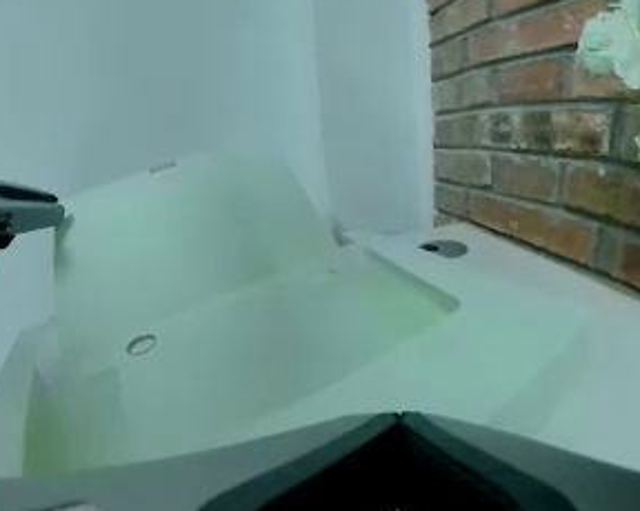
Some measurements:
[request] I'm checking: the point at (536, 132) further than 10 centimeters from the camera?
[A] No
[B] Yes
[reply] B
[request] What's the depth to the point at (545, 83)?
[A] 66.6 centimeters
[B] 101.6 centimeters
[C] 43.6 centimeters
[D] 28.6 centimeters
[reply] D
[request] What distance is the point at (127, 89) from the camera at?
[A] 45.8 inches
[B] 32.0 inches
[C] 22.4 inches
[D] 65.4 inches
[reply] C
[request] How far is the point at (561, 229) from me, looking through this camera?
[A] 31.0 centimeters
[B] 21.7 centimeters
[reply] A
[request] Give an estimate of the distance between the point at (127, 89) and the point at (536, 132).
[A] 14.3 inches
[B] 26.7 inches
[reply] B
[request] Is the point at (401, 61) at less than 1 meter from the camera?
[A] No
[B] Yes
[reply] B
